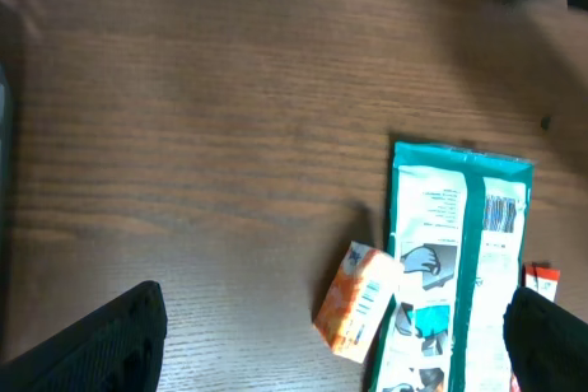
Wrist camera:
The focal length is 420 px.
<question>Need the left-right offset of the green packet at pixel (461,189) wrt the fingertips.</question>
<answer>Just about 9.9 cm to the right.</answer>
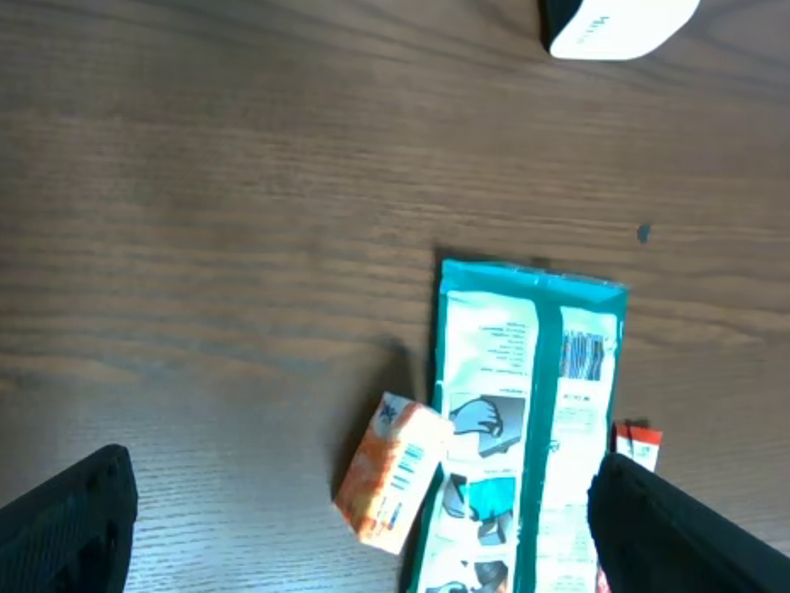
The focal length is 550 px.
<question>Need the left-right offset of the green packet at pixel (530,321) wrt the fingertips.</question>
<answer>Just about 9.9 cm to the right.</answer>
